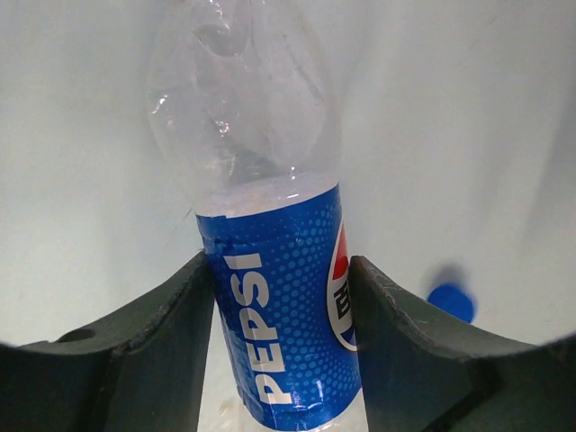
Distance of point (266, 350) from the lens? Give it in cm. Point (266, 350) is at a depth of 12.2 cm.
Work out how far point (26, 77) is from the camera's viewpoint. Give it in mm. Point (26, 77) sits 151 mm from the camera.
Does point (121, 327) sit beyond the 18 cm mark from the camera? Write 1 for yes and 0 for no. 0
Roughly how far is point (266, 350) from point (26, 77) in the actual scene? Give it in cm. The direct distance between point (266, 350) and point (26, 77) works out to 13.9 cm.
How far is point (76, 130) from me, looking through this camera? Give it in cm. In this image, the depth of point (76, 130) is roughly 16.1 cm.
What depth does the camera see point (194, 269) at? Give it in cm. In this image, the depth of point (194, 269) is roughly 12.3 cm.
